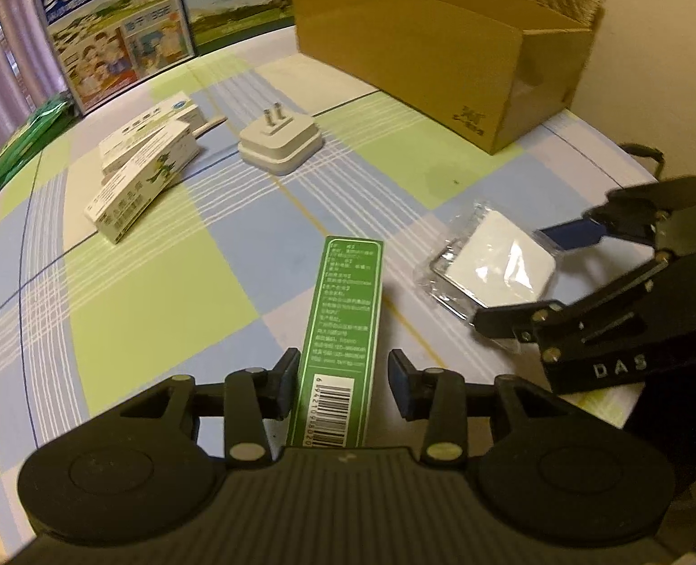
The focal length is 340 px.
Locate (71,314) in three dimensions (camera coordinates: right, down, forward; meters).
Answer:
(-0.228, 0.028, 0.210)

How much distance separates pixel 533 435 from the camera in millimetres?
61

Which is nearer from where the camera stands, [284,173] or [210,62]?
[284,173]

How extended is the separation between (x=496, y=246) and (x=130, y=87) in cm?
57.3

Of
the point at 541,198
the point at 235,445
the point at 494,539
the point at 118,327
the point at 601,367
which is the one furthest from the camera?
the point at 541,198

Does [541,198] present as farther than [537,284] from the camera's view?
Yes

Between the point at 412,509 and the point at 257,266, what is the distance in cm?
20.3

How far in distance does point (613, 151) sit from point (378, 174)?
0.317m

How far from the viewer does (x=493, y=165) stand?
0.915ft

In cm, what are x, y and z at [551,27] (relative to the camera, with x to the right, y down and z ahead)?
(25.9, -32.1, 27.5)

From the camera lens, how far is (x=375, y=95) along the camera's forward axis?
1.122ft

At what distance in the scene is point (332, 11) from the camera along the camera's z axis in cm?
30.3

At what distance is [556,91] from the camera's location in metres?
0.280

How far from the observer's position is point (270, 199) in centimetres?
26.2

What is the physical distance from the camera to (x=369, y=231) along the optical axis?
0.791 ft

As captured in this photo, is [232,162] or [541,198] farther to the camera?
[232,162]

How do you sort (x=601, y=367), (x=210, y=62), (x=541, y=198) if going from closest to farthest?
(x=601, y=367) < (x=541, y=198) < (x=210, y=62)

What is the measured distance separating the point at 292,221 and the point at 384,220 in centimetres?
6.9

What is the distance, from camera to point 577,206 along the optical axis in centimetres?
25.3

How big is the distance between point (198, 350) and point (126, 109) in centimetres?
40.7

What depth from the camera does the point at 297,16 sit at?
0.355 meters

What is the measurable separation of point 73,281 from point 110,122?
0.912 ft

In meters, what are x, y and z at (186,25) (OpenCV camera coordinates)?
(-0.259, -0.411, 0.378)
